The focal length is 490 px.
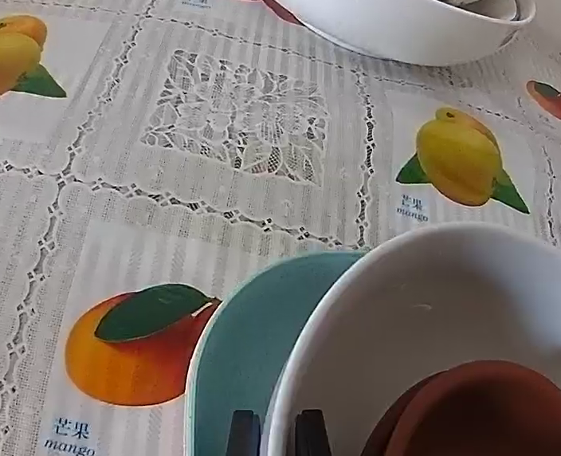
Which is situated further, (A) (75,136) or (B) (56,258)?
(A) (75,136)

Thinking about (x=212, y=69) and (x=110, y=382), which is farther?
(x=212, y=69)

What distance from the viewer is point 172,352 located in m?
0.158

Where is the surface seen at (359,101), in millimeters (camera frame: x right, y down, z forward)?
(41, -66, 248)

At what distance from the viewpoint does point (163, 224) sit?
0.591ft

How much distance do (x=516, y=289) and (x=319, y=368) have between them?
0.066 meters

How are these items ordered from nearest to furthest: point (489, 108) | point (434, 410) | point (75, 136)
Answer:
point (434, 410), point (75, 136), point (489, 108)

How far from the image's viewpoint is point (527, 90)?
325 mm

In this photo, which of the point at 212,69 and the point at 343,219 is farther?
the point at 212,69

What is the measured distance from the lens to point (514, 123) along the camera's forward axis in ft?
0.944

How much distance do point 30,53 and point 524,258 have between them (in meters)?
0.229

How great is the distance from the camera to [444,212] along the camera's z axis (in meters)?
0.228

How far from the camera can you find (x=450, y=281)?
0.414ft

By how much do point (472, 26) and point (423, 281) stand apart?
0.163 meters

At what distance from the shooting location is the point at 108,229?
0.173 meters

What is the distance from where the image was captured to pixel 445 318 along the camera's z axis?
13.0cm

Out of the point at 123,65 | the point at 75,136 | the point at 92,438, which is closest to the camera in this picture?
the point at 92,438

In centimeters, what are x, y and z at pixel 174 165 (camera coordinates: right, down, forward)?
(-4.3, -2.6, 19.6)

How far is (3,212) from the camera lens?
6.46 inches

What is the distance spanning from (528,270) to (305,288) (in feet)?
0.214

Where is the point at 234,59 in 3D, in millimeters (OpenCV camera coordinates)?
(-23, -87, 242)

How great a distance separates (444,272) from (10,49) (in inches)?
8.71

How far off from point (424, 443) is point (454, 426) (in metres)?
0.011
